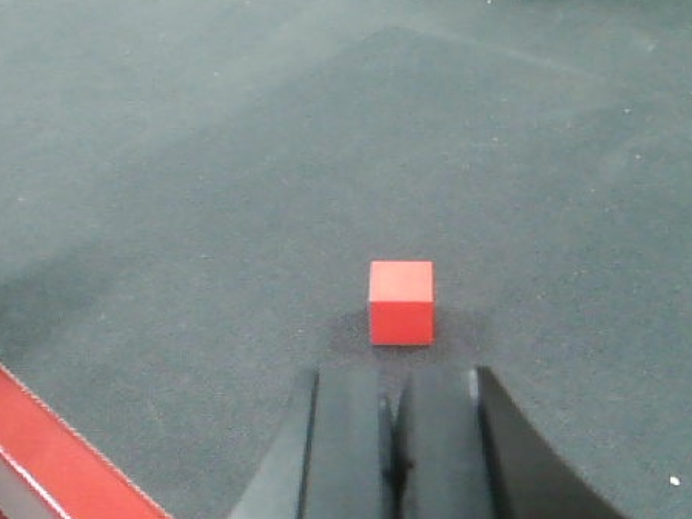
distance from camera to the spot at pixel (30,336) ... 46 centimeters
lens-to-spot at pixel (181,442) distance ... 39 centimeters
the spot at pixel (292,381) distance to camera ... 41 centimeters
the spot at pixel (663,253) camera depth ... 47 centimeters
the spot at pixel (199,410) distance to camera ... 41 centimeters
